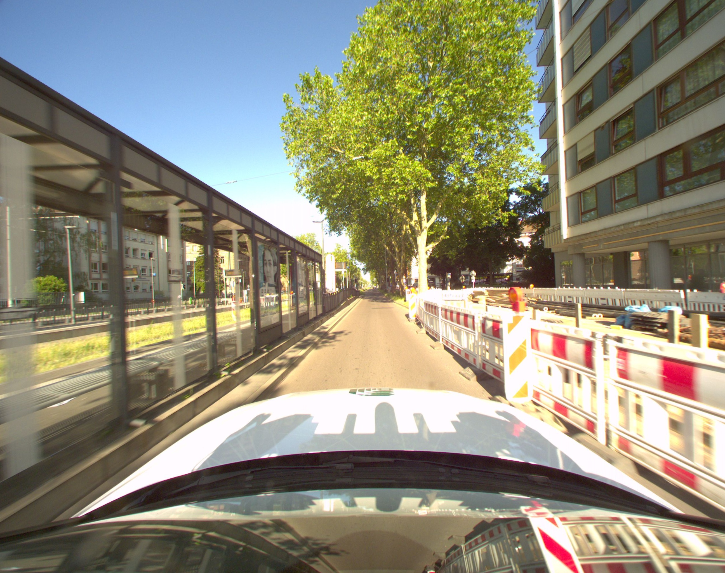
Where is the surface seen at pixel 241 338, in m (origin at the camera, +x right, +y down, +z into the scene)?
(-2.14, 0.90, 4.61)

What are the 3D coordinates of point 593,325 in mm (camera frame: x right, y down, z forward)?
(8087, 1423, 9720)

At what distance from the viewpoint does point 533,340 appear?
3.45 meters

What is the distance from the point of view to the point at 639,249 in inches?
587

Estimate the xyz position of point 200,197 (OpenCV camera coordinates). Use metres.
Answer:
(-2.22, -1.15, 3.62)

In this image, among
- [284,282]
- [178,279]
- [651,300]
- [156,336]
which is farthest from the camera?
[651,300]

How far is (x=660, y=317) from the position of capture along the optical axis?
8.03 m

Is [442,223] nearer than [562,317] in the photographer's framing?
No

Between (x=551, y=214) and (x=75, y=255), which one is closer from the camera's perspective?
(x=551, y=214)

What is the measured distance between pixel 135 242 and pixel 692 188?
7067 centimetres

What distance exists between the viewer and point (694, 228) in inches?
391

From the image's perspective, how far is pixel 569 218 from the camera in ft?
53.2

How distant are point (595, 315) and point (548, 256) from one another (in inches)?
1166

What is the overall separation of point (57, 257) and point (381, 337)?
57987mm

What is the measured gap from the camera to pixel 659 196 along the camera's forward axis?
11116 mm

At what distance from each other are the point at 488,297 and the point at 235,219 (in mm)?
21114

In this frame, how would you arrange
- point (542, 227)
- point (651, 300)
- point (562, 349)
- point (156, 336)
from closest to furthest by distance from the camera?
point (562, 349)
point (156, 336)
point (651, 300)
point (542, 227)

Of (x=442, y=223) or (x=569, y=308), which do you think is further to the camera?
(x=442, y=223)

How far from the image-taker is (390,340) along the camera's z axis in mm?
7794

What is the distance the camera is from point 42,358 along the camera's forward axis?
5.96ft

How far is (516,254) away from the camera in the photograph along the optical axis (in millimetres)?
33733

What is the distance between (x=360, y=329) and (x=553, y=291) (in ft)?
42.8

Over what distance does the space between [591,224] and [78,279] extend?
61.9 metres
